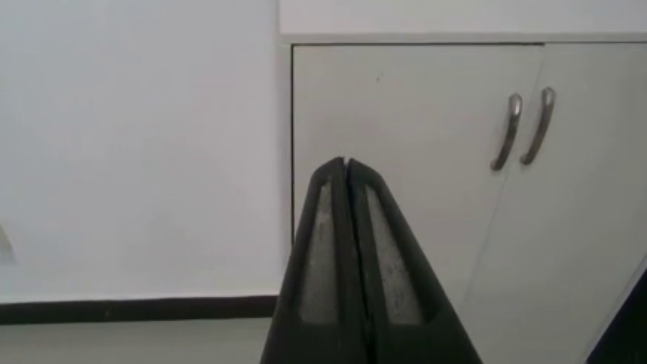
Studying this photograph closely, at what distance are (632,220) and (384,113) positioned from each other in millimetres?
432

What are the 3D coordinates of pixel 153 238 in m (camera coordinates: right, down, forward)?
(-0.380, 0.126, 1.061)

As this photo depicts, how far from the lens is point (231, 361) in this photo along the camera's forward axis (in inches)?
44.66

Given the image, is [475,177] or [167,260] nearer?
[475,177]

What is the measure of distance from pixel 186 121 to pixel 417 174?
0.483 meters

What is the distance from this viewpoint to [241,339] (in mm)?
1178

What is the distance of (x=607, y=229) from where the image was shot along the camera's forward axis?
716 millimetres

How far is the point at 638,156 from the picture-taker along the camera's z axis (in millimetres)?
639

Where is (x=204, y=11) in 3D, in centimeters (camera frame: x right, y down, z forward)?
(-19.4, -27.7, 78.5)

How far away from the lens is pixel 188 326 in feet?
3.943

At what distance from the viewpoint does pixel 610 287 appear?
801 millimetres

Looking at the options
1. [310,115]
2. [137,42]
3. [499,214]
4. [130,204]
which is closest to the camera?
[310,115]

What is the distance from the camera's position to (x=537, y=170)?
24.86 inches

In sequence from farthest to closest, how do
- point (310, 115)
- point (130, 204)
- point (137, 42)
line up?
1. point (130, 204)
2. point (137, 42)
3. point (310, 115)

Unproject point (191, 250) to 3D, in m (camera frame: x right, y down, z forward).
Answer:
(-0.305, 0.156, 1.093)

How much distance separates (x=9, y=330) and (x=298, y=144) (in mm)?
1063

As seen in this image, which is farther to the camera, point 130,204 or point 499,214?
point 130,204

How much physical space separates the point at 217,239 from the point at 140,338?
0.348 metres

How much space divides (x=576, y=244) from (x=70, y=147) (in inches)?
35.13

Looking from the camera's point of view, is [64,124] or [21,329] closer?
[64,124]

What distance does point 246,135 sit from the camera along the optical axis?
3.043 ft

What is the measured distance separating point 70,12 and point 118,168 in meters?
0.304

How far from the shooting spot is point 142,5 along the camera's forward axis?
30.35 inches
